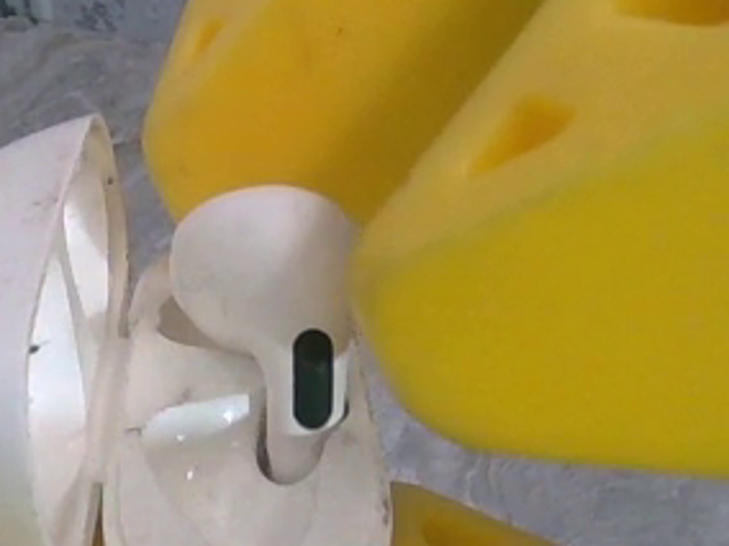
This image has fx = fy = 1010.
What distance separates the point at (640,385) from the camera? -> 2.3 inches
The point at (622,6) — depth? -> 2.3 inches
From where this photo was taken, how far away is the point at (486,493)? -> 14.5 inches
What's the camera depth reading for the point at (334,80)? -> 3.8 inches
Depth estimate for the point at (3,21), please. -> 28.3 inches
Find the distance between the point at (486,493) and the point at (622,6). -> 12.8 inches
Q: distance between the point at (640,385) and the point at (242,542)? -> 1.1 inches
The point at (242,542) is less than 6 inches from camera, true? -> Yes
